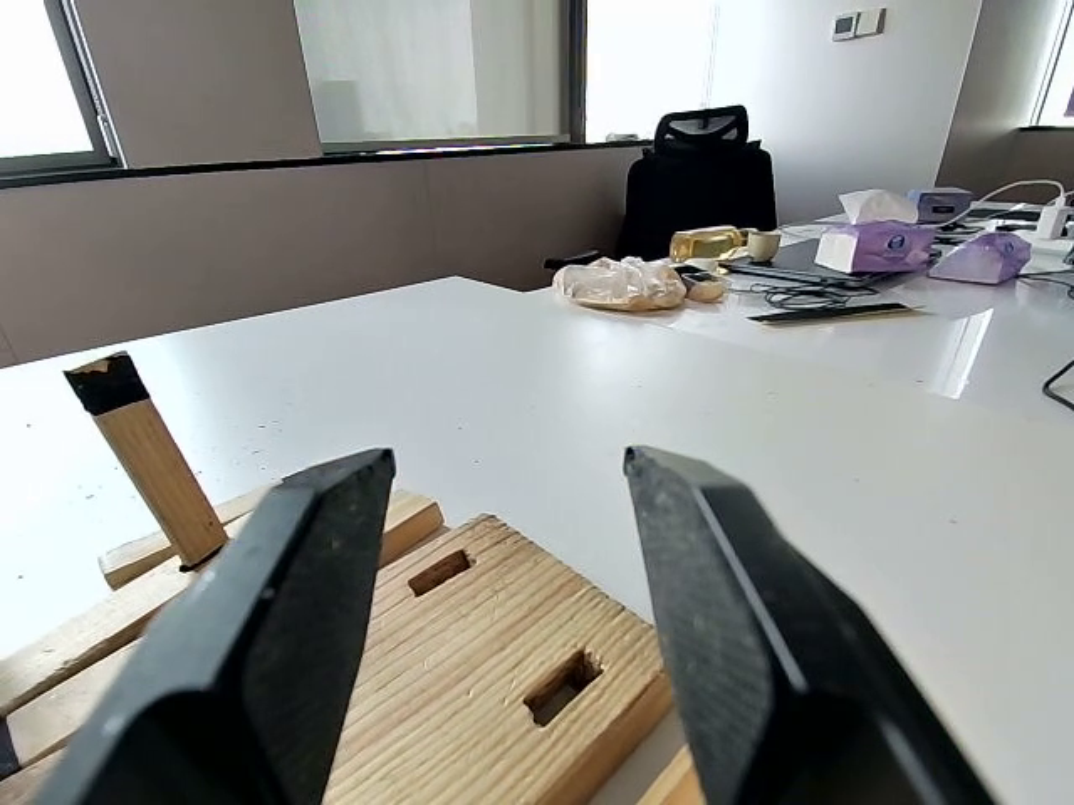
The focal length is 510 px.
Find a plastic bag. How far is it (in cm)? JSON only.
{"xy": [618, 280], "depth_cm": 72.9}
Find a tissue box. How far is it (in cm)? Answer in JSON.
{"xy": [881, 247], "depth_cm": 75.2}
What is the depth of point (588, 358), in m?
0.565
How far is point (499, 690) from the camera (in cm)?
18.9
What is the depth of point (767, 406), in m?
0.438
